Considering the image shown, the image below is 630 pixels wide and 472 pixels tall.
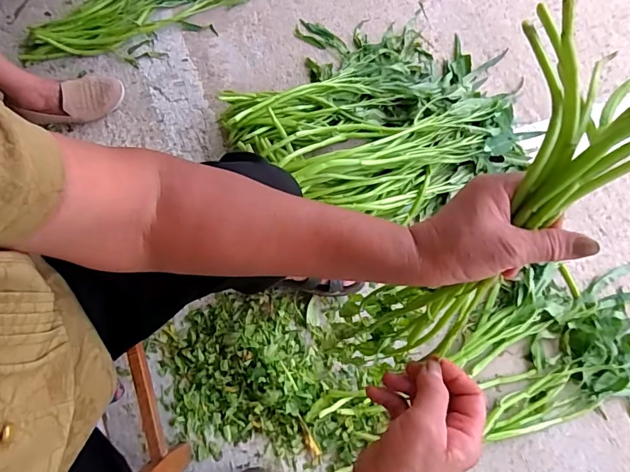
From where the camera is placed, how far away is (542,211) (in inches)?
11.32

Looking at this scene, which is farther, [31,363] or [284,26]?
[284,26]

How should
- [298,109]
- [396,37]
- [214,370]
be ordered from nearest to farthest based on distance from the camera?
[214,370]
[298,109]
[396,37]

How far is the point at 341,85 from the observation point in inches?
33.67

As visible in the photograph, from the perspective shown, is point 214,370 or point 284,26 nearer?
point 214,370

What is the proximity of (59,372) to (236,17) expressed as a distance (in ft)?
2.92

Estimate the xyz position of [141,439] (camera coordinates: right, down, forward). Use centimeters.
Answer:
(-29.0, 33.8, 72.3)

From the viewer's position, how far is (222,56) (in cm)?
92.5

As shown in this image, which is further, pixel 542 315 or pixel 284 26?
pixel 284 26

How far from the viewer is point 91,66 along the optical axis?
2.978 ft

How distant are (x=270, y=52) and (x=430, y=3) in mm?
395

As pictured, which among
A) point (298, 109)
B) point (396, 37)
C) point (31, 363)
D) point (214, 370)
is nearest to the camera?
point (31, 363)

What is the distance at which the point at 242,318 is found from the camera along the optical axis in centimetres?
76.7

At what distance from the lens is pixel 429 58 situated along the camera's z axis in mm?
951

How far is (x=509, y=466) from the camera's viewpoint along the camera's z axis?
746 millimetres

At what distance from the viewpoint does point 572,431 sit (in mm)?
773

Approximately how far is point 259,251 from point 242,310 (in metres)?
0.49

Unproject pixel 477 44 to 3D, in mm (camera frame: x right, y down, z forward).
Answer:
(358, -428, 967)

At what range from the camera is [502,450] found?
2.464ft

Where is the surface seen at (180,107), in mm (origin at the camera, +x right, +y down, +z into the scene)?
(-286, -274, 884)

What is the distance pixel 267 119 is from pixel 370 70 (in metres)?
0.26

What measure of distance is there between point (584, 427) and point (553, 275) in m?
0.25

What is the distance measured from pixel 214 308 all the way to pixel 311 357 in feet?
0.63
